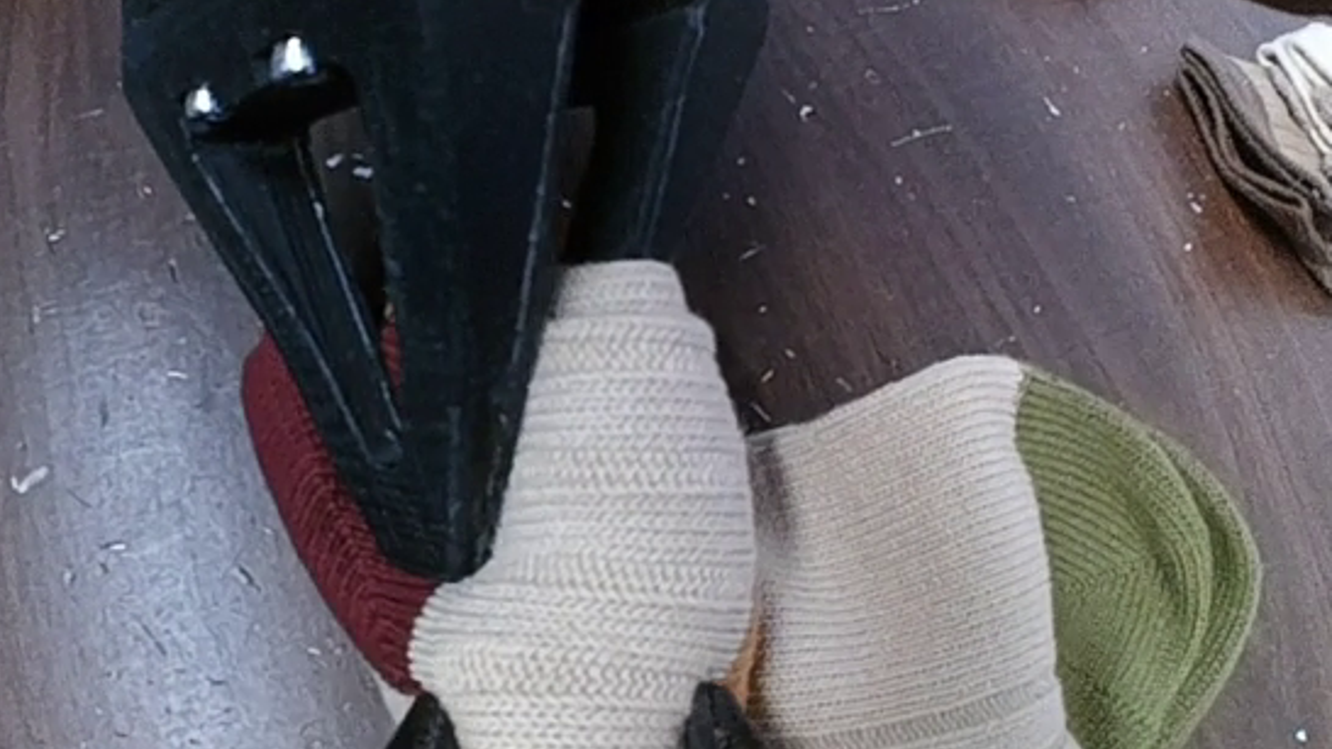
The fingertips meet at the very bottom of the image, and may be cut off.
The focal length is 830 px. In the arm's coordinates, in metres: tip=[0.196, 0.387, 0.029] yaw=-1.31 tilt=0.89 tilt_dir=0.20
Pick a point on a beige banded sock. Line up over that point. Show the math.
Beige banded sock: at (564, 657)
Going straight down, the gripper lands at: (576, 730)
Offset right in the picture ≈ -0.002 m
Offset up in the picture ≈ 0.009 m
Picture right, in the arm's axes = (cos(yaw), sin(yaw)) = (cos(-1.31), sin(-1.31)) = (0.258, -0.966)
Picture up, in the arm's axes = (-sin(yaw), cos(yaw)) = (0.966, 0.258)
Move = offset right × picture right + offset up × picture up = -0.002 × (0.258, -0.966) + 0.009 × (0.966, 0.258) = (0.008, 0.004) m
New position = tip + move = (0.196, 0.387) + (0.008, 0.004) = (0.204, 0.391) m
Length of the move = √(0.008² + 0.004²) = 0.009 m
Lined up before moving (within 0.02 m)? 0.009 < 0.02, so yes
